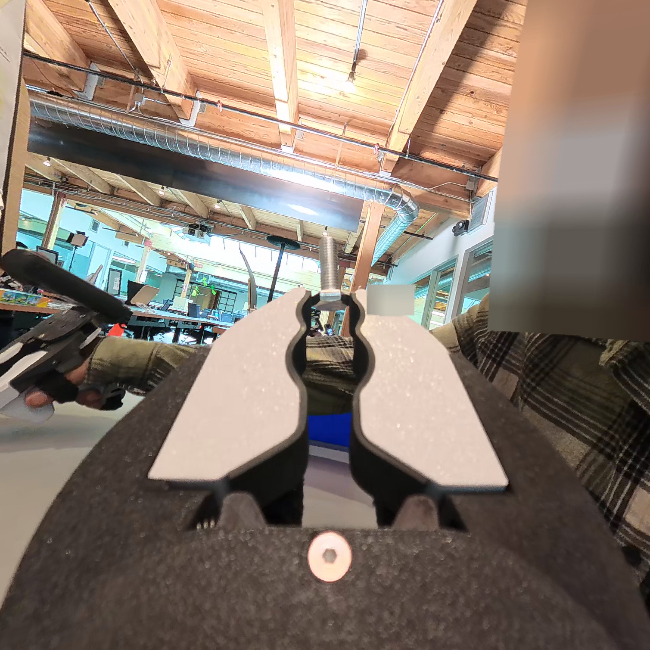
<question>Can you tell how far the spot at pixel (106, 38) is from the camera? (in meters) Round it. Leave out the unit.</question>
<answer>3.57</answer>
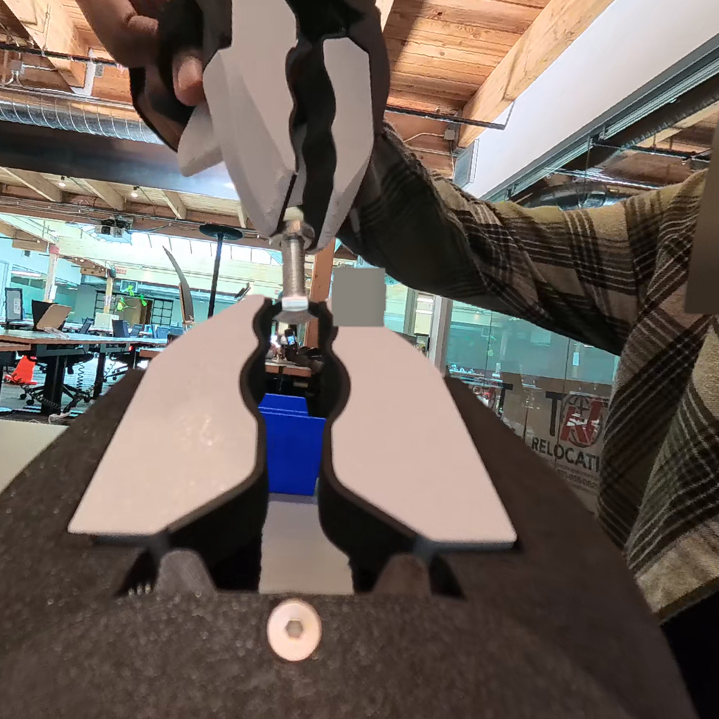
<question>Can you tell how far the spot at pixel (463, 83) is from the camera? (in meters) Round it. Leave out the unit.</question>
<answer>3.82</answer>
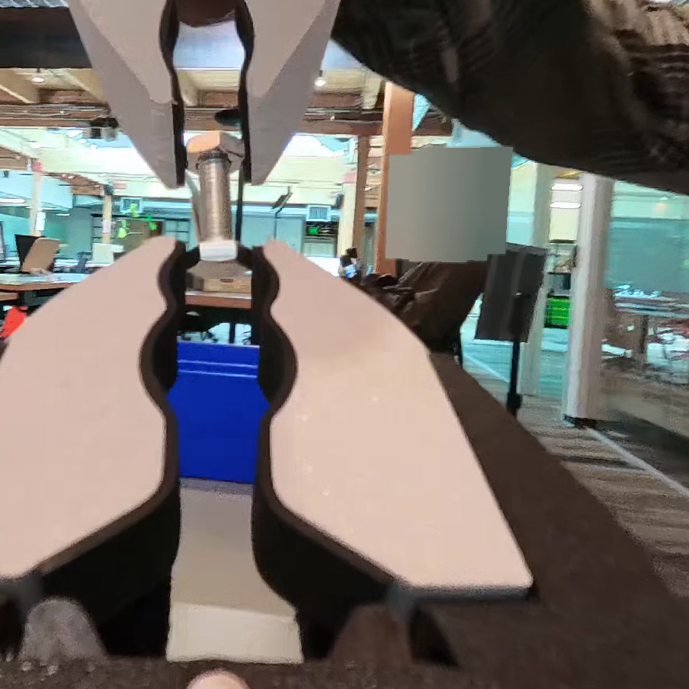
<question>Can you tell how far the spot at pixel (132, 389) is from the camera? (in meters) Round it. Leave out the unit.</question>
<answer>0.08</answer>
